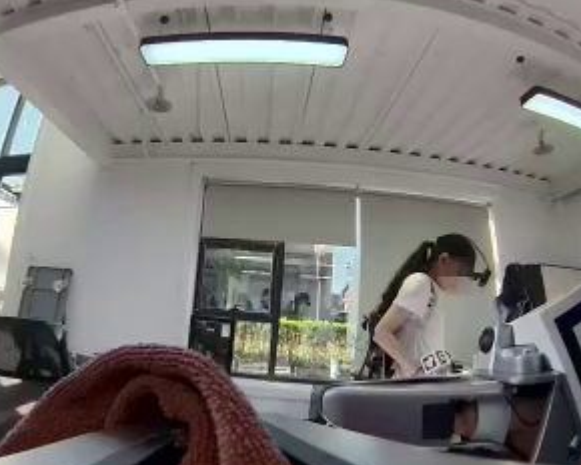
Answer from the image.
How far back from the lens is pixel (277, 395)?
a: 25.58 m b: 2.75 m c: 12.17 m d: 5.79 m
b: 2.75 m
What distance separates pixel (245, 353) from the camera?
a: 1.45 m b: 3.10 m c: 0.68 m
b: 3.10 m
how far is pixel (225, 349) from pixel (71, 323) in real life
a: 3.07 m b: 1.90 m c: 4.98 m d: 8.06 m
b: 1.90 m
